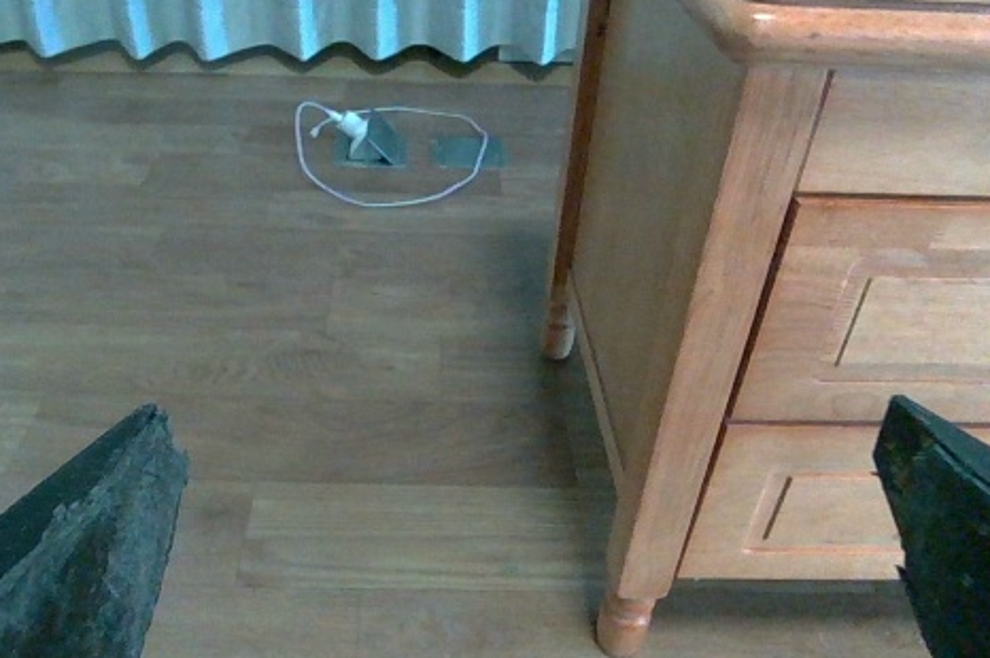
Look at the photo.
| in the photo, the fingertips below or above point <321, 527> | above |
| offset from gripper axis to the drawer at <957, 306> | right by 0.265 m; down by 0.170 m |
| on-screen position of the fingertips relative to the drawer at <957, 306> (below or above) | below |
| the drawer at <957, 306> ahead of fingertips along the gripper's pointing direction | 0.294 m |
